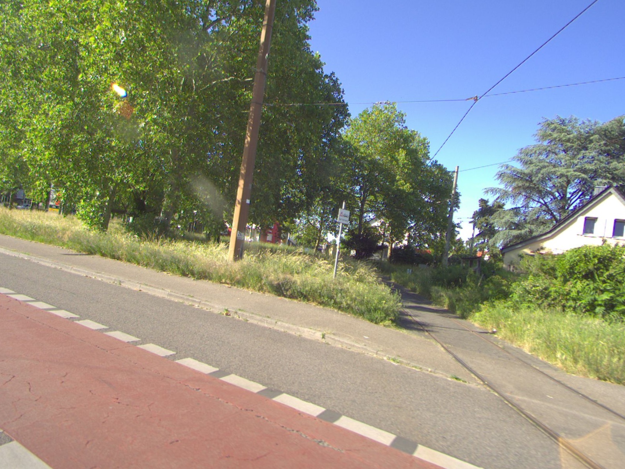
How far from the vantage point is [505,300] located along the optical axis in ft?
42.9

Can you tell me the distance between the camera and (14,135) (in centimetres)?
2957

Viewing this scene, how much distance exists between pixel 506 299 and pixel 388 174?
3011 centimetres

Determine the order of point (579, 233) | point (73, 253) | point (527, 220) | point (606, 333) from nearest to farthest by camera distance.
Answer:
point (606, 333) → point (73, 253) → point (579, 233) → point (527, 220)

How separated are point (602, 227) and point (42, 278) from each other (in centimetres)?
3300

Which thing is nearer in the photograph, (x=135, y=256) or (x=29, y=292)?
(x=29, y=292)

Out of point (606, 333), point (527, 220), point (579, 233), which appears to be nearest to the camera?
point (606, 333)

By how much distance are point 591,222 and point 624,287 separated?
72.3 feet

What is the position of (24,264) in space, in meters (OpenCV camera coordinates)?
(-8.20, 0.82, 10.64)

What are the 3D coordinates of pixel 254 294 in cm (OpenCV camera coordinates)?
(-150, 151, 997)

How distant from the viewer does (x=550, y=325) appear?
886 cm

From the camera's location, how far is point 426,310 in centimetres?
1358

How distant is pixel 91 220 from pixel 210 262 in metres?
17.5

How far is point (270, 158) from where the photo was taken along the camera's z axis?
1749 cm

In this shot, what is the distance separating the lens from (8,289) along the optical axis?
7.12m

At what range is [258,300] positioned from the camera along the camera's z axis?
9113mm

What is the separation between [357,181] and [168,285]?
33.8 m

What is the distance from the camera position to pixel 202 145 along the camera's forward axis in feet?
52.1

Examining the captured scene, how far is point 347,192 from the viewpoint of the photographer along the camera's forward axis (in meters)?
50.5

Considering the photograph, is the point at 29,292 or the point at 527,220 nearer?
the point at 29,292

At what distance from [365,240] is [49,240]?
33350 mm

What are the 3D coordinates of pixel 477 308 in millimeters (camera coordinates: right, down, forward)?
(5275, 2287, 12541)

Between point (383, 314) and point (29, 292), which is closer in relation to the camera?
point (29, 292)
